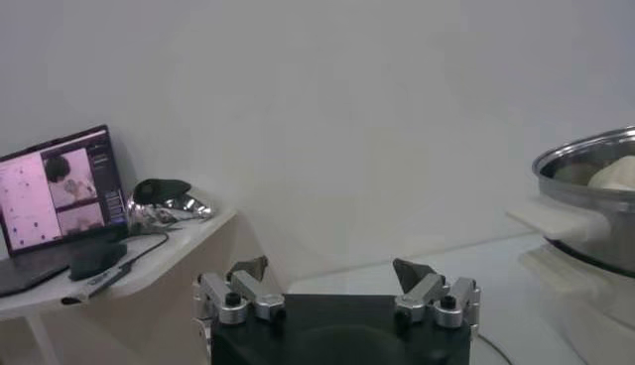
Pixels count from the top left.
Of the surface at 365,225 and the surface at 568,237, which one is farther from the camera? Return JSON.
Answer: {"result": "surface at 365,225"}
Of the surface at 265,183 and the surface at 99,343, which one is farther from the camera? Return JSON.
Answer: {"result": "surface at 99,343"}
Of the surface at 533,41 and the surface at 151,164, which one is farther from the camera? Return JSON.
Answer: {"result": "surface at 151,164"}
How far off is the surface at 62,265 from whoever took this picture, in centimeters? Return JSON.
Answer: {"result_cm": 58.9}
